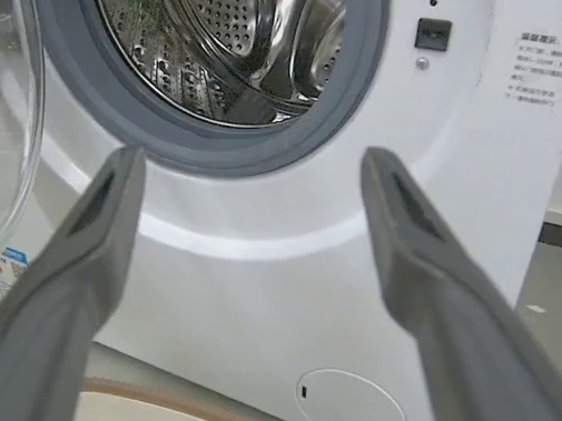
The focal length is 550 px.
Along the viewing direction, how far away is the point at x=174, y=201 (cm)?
55.3
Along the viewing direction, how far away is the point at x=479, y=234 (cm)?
42.8
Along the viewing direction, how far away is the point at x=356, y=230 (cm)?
47.3
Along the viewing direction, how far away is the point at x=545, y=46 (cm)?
33.8
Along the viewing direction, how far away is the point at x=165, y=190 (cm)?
54.8
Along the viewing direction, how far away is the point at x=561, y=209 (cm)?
92.2
